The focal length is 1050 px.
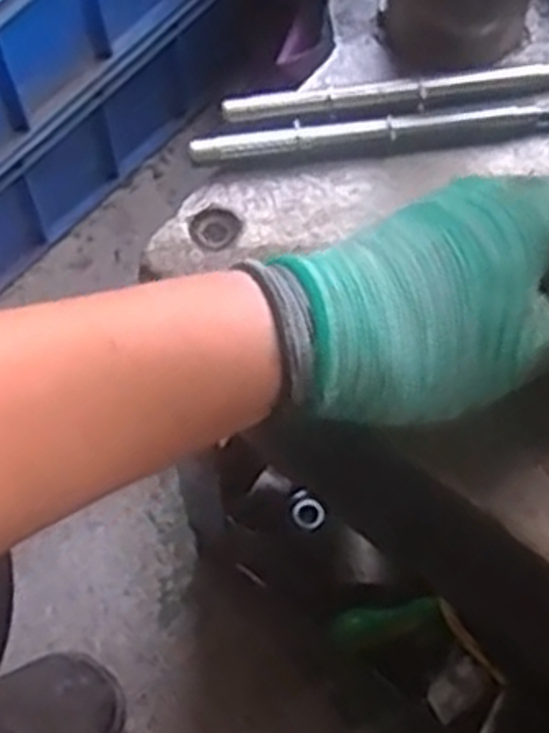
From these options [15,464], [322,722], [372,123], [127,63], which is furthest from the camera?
[127,63]

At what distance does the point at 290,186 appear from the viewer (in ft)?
1.512

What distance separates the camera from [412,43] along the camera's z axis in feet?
1.596

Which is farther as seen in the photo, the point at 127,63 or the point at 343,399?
the point at 127,63

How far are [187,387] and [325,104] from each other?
188 millimetres

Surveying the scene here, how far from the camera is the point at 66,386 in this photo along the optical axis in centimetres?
31.8

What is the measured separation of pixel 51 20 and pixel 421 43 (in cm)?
38.3

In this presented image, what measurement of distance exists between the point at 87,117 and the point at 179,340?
23.80 inches

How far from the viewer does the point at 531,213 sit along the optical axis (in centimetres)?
34.7

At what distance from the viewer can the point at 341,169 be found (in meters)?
0.465

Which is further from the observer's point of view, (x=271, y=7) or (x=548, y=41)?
(x=271, y=7)

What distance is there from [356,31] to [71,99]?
40.4cm

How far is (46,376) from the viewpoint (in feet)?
1.043

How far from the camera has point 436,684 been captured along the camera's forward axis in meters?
0.774

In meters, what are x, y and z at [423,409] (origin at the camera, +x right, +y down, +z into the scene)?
(0.049, 0.014, 0.343)

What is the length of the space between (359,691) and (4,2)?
0.556 m

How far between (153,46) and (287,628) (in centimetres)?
49.1

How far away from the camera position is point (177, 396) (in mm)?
330

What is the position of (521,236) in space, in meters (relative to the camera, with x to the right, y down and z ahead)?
(0.080, -0.042, 0.343)

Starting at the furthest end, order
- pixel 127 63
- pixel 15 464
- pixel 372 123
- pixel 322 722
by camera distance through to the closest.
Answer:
pixel 127 63, pixel 322 722, pixel 372 123, pixel 15 464

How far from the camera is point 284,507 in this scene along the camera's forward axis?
2.718ft

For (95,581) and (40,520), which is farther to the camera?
(95,581)

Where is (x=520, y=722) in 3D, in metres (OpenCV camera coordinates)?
(0.178, 0.257, 0.743)
